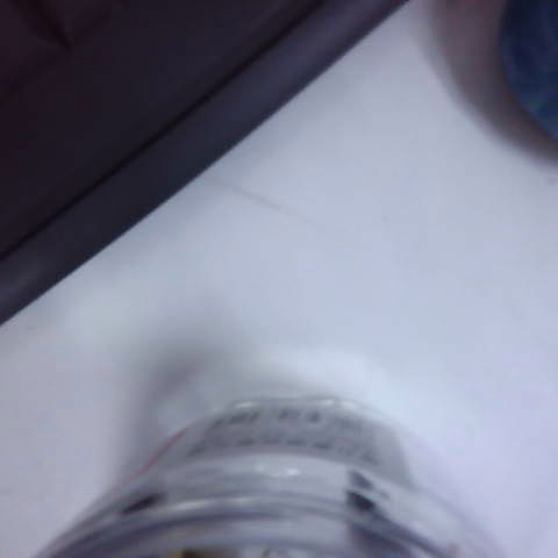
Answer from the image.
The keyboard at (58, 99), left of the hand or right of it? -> Left for the keyboard at (58, 99).
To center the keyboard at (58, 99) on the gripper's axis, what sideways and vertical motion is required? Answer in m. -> The gripper should go 0.042 m to the left and 0.059 m up.
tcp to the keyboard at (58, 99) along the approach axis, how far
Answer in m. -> Roughly 0.047 m ahead of the tips.
